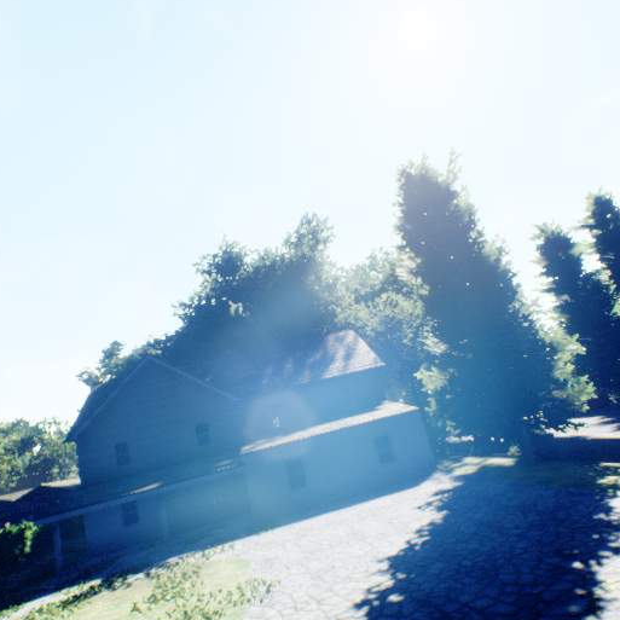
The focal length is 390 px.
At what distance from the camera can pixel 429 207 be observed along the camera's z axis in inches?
811

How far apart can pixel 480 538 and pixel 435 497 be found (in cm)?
562

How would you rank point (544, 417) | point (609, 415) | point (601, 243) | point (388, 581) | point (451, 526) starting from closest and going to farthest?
point (388, 581) → point (451, 526) → point (544, 417) → point (609, 415) → point (601, 243)

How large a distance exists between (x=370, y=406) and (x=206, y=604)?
17.5 m

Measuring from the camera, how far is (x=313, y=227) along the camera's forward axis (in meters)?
43.8

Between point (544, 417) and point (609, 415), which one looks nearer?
point (544, 417)

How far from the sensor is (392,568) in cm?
880

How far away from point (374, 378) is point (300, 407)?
564 centimetres

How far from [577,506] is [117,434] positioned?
24.1 metres

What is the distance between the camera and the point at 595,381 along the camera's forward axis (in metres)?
30.0

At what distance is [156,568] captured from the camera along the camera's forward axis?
47.7 ft

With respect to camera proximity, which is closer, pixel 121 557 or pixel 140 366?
pixel 121 557

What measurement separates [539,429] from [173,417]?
2092 centimetres

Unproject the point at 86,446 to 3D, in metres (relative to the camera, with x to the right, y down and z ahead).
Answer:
(-14.02, 8.65, 23.63)

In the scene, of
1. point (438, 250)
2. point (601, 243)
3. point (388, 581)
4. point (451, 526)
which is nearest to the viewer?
point (388, 581)

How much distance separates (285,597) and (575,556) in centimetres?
629

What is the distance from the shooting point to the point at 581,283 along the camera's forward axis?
106ft

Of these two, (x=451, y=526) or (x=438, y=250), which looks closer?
(x=451, y=526)

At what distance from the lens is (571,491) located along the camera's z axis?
1121cm

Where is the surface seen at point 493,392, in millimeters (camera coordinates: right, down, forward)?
(7431, 3395, 15422)

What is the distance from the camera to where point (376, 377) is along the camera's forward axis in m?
27.2

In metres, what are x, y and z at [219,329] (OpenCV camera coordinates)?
(-9.90, 2.32, 42.12)

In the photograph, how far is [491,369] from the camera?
1748 cm
